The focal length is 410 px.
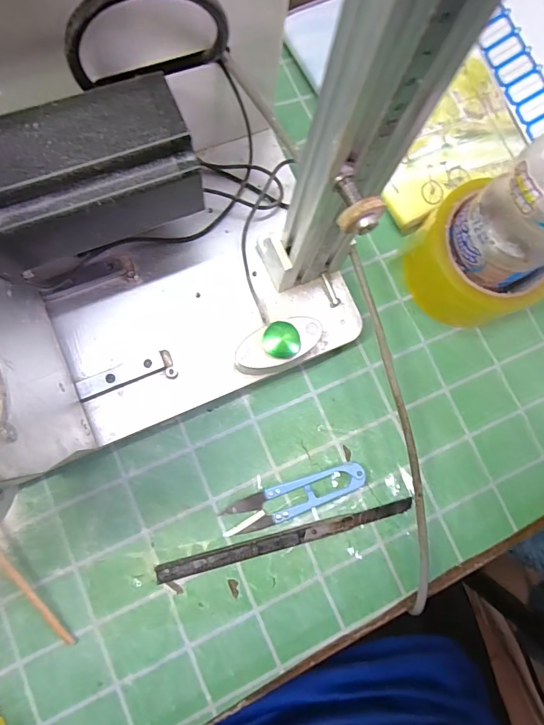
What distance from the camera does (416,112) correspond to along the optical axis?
0.15 metres

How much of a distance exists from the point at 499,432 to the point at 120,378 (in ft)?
0.92

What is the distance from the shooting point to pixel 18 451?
15.6 centimetres

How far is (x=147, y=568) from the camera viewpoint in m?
0.27

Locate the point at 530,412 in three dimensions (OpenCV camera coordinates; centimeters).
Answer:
(20.0, 3.9, 31.7)

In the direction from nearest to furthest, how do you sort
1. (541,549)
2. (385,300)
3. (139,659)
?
1. (139,659)
2. (385,300)
3. (541,549)

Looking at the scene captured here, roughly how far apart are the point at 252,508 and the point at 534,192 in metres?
0.25

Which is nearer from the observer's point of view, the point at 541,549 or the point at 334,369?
the point at 334,369

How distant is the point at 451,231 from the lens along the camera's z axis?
0.28 metres

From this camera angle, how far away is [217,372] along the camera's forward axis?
27.7 centimetres

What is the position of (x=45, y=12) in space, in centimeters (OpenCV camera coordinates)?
(-9.7, -15.0, 17.5)

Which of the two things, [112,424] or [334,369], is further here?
[334,369]

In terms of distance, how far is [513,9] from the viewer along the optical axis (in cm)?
34.9

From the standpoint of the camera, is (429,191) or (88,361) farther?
(429,191)

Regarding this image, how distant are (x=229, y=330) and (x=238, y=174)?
0.383 ft

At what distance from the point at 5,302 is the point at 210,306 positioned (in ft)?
0.40

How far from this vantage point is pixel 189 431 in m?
0.29

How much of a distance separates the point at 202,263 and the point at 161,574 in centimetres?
21.3

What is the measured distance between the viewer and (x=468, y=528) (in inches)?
11.74

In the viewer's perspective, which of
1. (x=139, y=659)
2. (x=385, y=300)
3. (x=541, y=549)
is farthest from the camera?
(x=541, y=549)

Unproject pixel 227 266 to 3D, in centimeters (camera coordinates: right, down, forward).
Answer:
(-3.2, -6.9, 29.3)

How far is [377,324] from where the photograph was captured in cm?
27.7

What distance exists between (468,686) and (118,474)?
0.34 m
